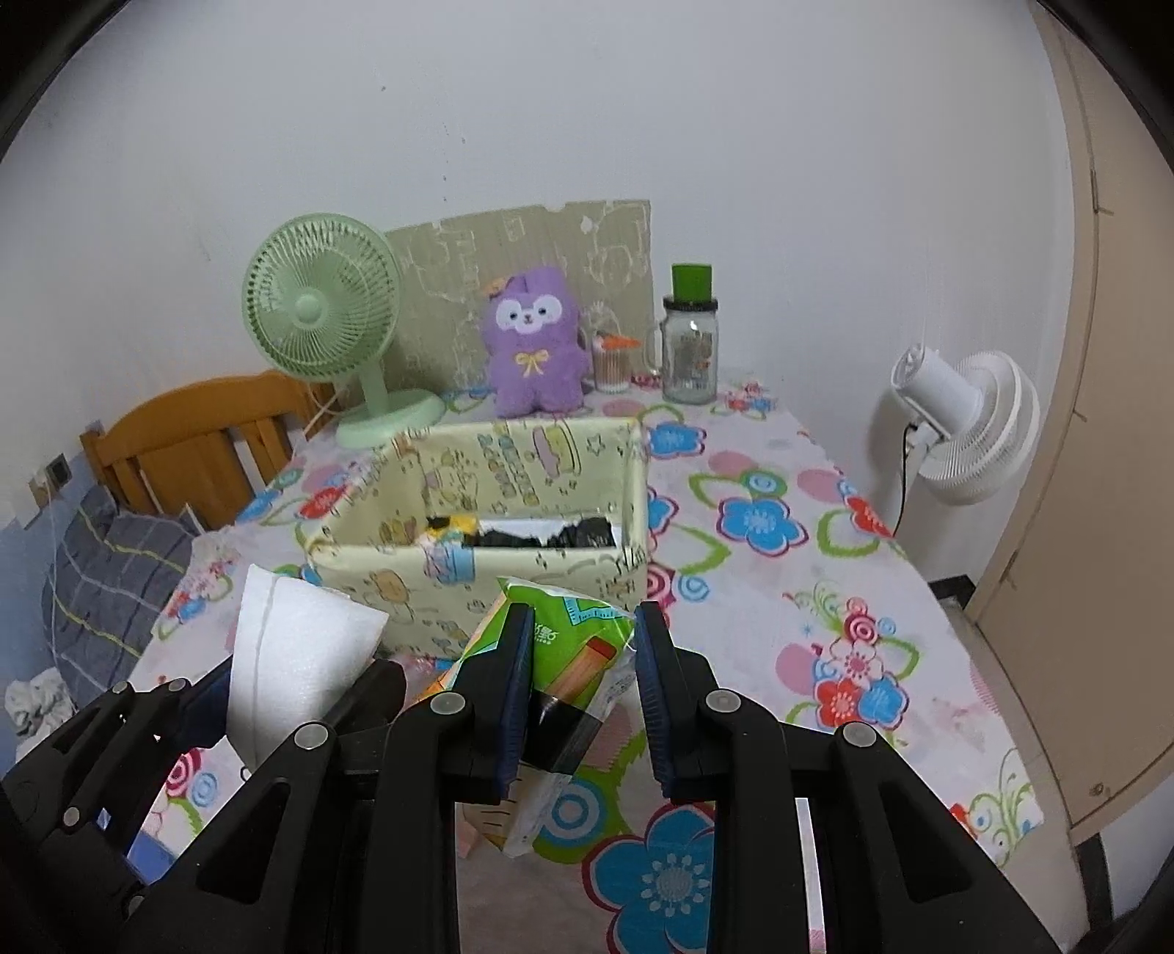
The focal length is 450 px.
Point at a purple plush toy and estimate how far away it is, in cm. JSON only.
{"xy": [540, 362], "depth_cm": 55.7}
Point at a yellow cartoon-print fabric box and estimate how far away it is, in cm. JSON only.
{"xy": [532, 465], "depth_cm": 34.6}
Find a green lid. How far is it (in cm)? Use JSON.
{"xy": [690, 279], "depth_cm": 49.5}
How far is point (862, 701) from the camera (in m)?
0.216
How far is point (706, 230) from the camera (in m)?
0.570
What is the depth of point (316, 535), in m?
0.234
